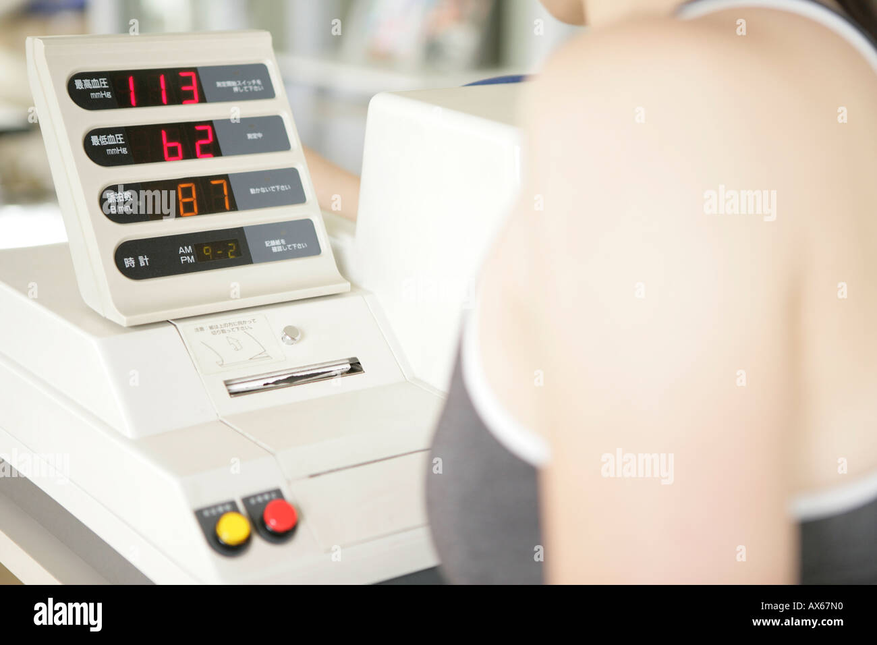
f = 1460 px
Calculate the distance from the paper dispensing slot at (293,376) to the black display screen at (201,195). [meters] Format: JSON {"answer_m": 0.148}
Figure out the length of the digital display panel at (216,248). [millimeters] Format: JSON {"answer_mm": 142}
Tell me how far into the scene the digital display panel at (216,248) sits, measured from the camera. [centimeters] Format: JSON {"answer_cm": 103.5}
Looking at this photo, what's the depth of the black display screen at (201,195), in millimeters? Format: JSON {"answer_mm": 1035}
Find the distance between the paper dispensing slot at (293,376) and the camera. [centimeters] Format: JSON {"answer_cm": 100.3}
